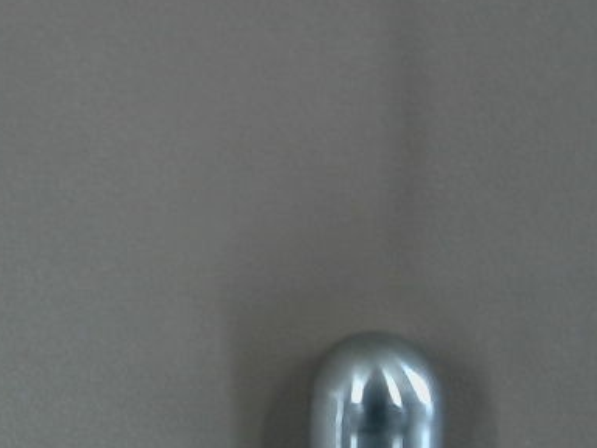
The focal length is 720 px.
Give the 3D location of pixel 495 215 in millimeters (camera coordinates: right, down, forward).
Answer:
(37, -2, 138)

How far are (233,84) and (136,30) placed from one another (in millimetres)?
20

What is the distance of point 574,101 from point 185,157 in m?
0.071

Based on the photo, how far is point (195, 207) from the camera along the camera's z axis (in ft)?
0.448

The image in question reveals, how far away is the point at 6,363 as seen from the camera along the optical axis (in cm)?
14.4

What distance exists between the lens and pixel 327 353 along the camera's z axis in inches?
5.60

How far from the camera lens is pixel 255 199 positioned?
0.136 meters

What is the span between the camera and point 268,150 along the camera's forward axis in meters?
0.134

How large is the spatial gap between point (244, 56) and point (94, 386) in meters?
0.072

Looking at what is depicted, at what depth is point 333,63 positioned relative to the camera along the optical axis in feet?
0.429

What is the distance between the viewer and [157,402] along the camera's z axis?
0.146 m

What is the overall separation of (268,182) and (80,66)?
0.040 meters

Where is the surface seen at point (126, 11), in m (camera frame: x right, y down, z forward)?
(-0.030, -0.038, 0.128)

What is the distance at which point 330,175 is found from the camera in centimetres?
13.5

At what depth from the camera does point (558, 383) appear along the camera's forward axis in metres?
0.146

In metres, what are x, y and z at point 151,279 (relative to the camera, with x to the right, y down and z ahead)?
(-0.029, 0.011, 0.140)

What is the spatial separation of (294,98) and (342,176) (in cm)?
1.7

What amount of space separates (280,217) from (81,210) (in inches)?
1.49
